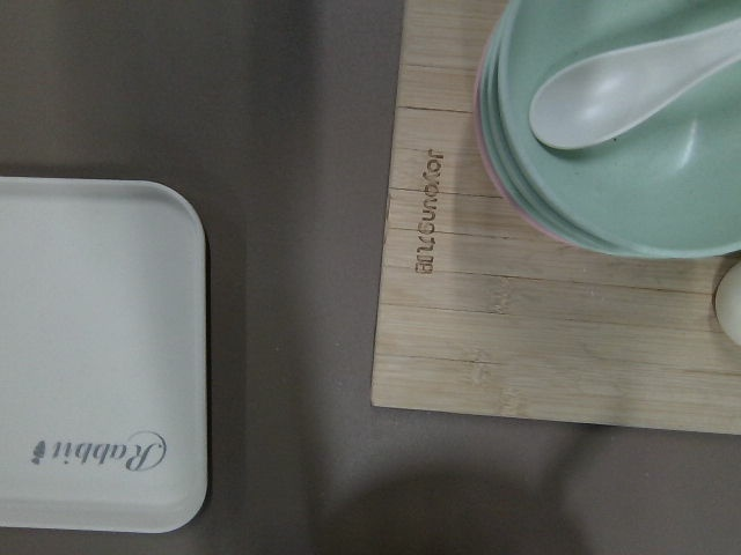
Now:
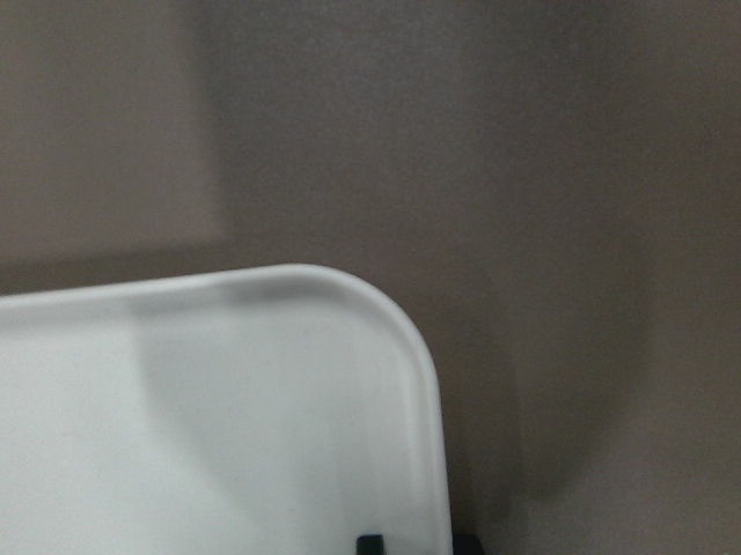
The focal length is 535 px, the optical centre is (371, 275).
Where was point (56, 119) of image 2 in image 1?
[58, 102]
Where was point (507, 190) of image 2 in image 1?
[253, 168]
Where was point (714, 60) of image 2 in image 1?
[342, 129]
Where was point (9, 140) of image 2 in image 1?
[34, 107]
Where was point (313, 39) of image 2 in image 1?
[178, 89]
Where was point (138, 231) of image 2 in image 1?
[88, 159]
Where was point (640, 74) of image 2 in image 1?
[312, 130]
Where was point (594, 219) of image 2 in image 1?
[288, 187]
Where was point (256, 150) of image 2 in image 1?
[147, 132]
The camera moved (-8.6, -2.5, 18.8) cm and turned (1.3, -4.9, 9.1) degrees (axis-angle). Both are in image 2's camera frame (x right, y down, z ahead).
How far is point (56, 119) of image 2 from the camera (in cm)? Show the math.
Match in image 1: (58, 102)
Lens distortion: small
With the camera's turn undone = (58, 102) rotated by (-1.3, 4.9, -9.1) degrees = (97, 168)
Parallax in y = 168 - 119 = 49 px
Pixels from centre = 168 - 275 = -107 px
Depth = (focal length · move down - pixels from centre · move ahead) / parallax = (535 · (-2.5) - (-107) · 18.8) / 49 = (-1337.5 - (-2011.6)) / 49 = 674.1 / 49 = 13.8 cm
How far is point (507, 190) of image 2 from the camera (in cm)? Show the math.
Match in image 1: (253, 168)
Lens distortion: small
With the camera's turn undone = (253, 168) rotated by (-1.3, 4.9, -9.1) degrees = (286, 198)
Parallax in x = 286 - 507 = -221 px
Pixels from centre = 286 - 371 = -85 px
Depth = (focal length · move right - pixels from centre · move ahead) / parallax = (535 · (-8.6) - (-85) · 18.8) / (-221) = (-4601 - (-1598)) / (-221) = -3003 / (-221) = 13.6 cm
